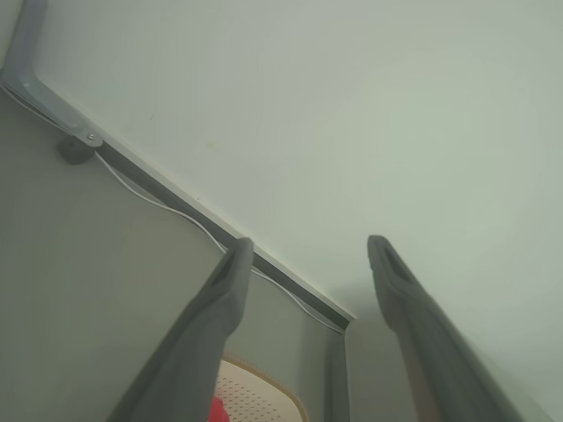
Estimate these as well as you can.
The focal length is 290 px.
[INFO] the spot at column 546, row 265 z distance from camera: 27 inches.
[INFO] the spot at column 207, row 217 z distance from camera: 30 inches.
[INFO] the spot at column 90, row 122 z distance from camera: 26 inches.
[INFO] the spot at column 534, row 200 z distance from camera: 23 inches.
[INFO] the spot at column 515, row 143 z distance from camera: 21 inches.
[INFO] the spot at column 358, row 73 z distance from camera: 21 inches.
